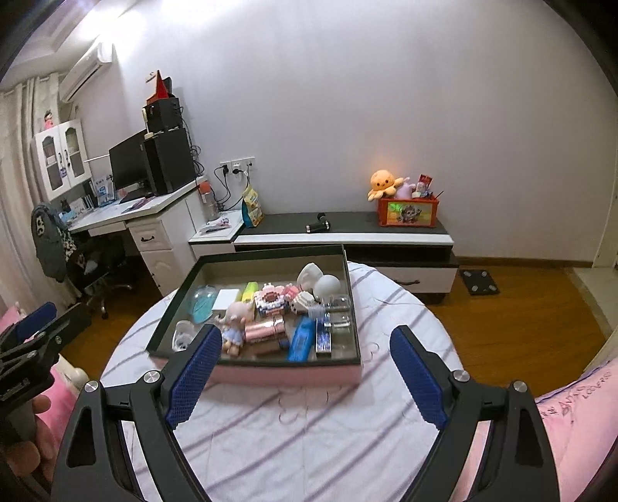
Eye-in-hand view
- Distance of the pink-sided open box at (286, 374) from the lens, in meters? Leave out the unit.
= 0.248
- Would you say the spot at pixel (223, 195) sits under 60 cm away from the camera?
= No
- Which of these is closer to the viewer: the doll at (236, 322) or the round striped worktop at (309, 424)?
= round striped worktop
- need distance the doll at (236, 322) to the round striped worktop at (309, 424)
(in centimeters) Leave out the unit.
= 16.6
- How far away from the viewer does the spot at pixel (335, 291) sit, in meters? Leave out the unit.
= 0.357
